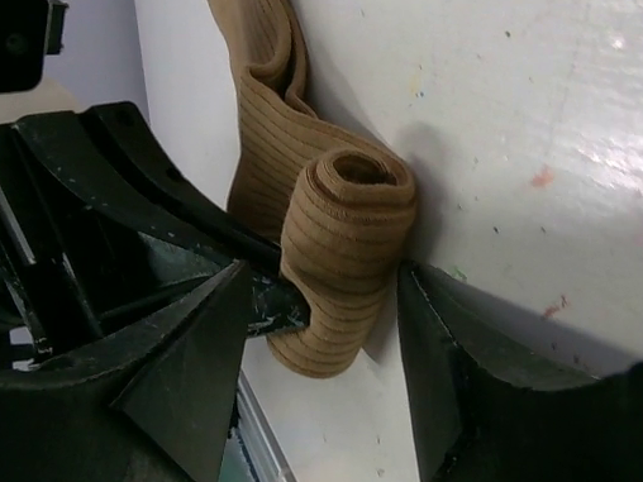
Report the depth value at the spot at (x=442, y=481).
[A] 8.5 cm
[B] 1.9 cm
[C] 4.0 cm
A

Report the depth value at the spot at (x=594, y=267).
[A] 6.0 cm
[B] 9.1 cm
B

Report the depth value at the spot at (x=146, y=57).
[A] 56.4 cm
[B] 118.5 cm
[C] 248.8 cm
A

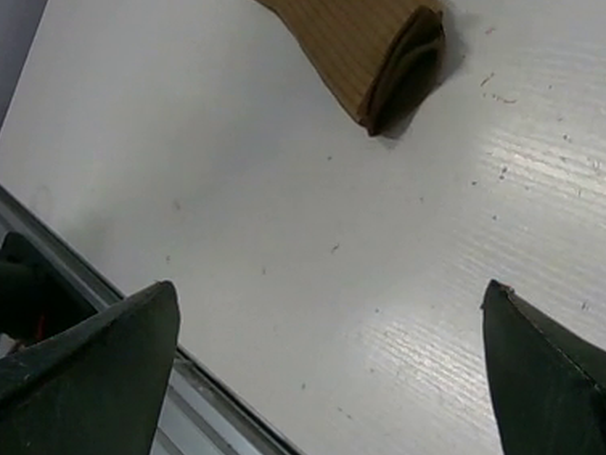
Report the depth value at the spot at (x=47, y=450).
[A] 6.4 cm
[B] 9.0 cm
B

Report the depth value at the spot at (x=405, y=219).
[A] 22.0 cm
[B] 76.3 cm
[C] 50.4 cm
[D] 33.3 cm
D

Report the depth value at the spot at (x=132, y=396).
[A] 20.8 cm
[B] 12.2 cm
B

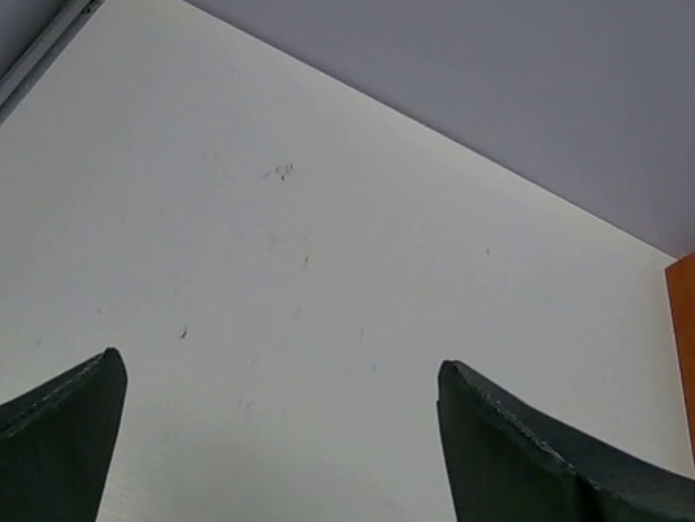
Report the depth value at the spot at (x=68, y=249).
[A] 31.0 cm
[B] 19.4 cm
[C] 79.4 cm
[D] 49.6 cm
D

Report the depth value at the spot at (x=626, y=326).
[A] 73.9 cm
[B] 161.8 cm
A

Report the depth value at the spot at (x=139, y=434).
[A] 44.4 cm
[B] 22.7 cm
A

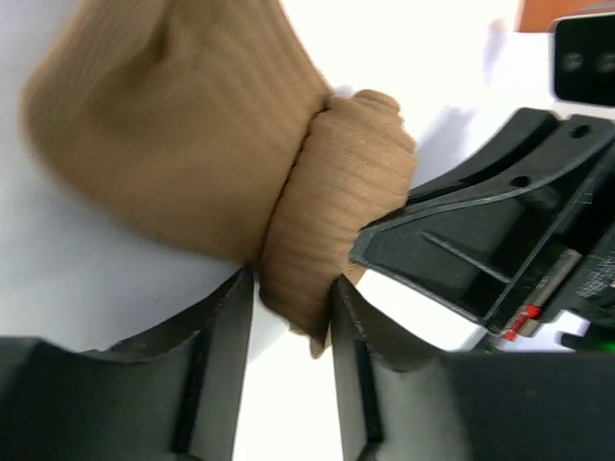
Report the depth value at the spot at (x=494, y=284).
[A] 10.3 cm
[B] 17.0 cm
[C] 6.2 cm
B

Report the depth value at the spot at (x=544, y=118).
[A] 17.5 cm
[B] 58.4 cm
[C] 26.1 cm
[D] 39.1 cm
A

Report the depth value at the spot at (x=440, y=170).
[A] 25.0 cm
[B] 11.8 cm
A

